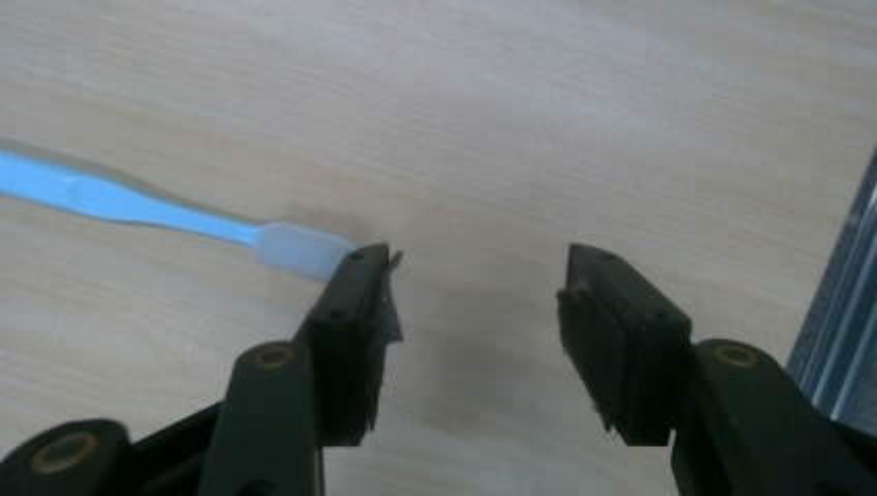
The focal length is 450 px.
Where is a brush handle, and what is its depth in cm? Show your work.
Position in the image: (71, 191)
Edges: (122, 220), (130, 188)
Span in the image = √((130 - 122)² + (220 - 188)²) = 33 px
True span ≈ 1.1 cm
Depth = focal length × true span / span in the image = 450 × 1.1 / 33 = 15.0 cm
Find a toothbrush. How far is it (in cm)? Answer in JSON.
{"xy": [305, 251], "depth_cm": 14.1}
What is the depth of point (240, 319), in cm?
14.5
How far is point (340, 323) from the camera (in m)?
0.07
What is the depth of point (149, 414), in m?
0.15
